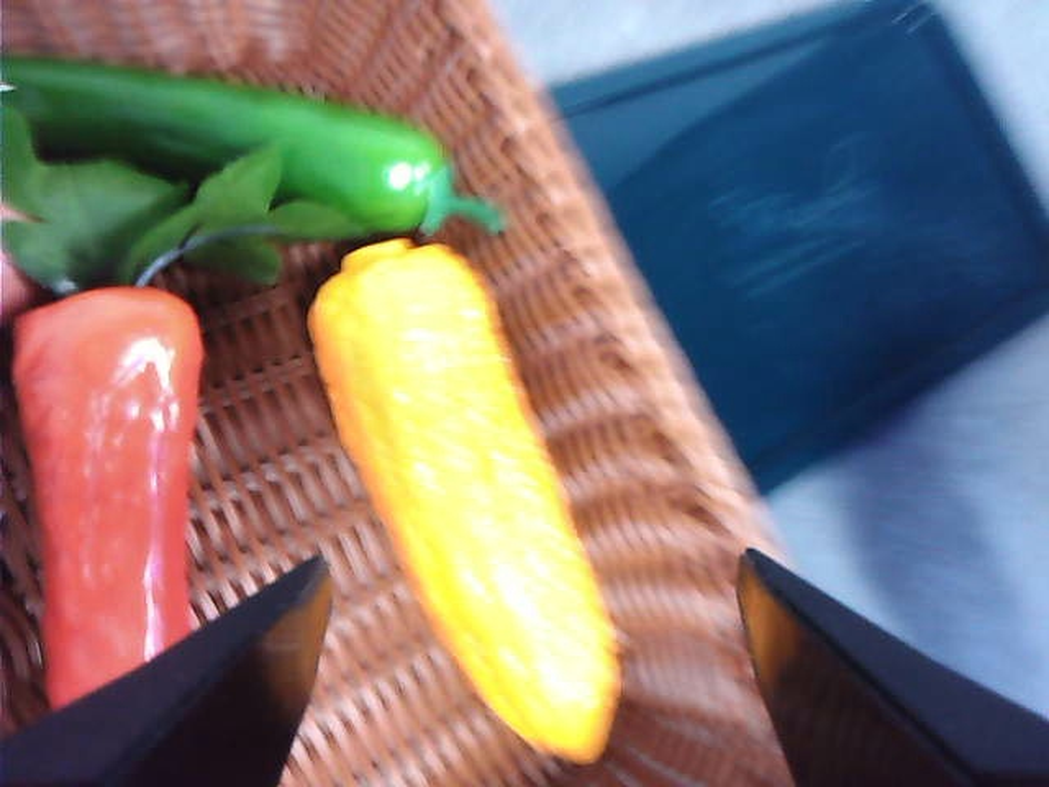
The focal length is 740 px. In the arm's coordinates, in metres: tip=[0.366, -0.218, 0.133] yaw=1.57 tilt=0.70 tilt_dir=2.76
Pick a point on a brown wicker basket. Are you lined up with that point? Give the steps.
Brown wicker basket: at (640, 445)
Spot straight below the gripper: (469, 584)
Offset right in the picture ≈ 0.045 m
Offset up in the picture ≈ 0.036 m
Picture right, in the arm's axes = (cos(yaw), sin(yaw)) = (cos(1.57), sin(1.57)) = (0.001, 1.000)
Picture up, in the arm's axes = (-sin(yaw), cos(yaw)) = (-1.000, 0.001)
Move = offset right × picture right + offset up × picture up = 0.045 × (0.001, 1.000) + 0.036 × (-1.000, 0.001) = (-0.036, 0.045) m
Target = tip + move = (0.366, -0.218) + (-0.036, 0.045) = (0.330, -0.173) m
Length of the move = √((-0.036)² + 0.045²) = 0.058 m
Lined up (within 0.02 m)? 0.058 ≥ 0.02, so no
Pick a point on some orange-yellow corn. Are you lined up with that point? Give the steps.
Orange-yellow corn: at (467, 510)
Spot straight below the gripper: (469, 584)
Offset right in the picture ≈ -0.001 m
Offset up in the picture ≈ 0.018 m
Picture right, in the arm's axes = (cos(yaw), sin(yaw)) = (cos(1.57), sin(1.57)) = (0.001, 1.000)
Picture up, in the arm's axes = (-sin(yaw), cos(yaw)) = (-1.000, 0.001)
Move = offset right × picture right + offset up × picture up = -0.001 × (0.001, 1.000) + 0.018 × (-1.000, 0.001) = (-0.018, -0.001) m
Target = tip + move = (0.366, -0.218) + (-0.018, -0.001) = (0.348, -0.219) m
Length of the move = √((-0.018)² + (-0.001)²) = 0.018 m
Lined up (within 0.02 m)? 0.018 < 0.02, so yes
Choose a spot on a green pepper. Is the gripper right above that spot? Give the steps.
Green pepper: at (248, 138)
Spot straight below the gripper: (469, 584)
Offset right in the picture ≈ -0.060 m
Offset up in the picture ≈ 0.111 m
Picture right, in the arm's axes = (cos(yaw), sin(yaw)) = (cos(1.57), sin(1.57)) = (0.001, 1.000)
Picture up, in the arm's axes = (-sin(yaw), cos(yaw)) = (-1.000, 0.001)
Move = offset right × picture right + offset up × picture up = -0.060 × (0.001, 1.000) + 0.111 × (-1.000, 0.001) = (-0.111, -0.060) m
Target = tip + move = (0.366, -0.218) + (-0.111, -0.060) = (0.255, -0.278) m
Length of the move = √((-0.111)² + (-0.060)²) = 0.126 m
Lined up (within 0.02 m)? 0.126 ≥ 0.02, so no
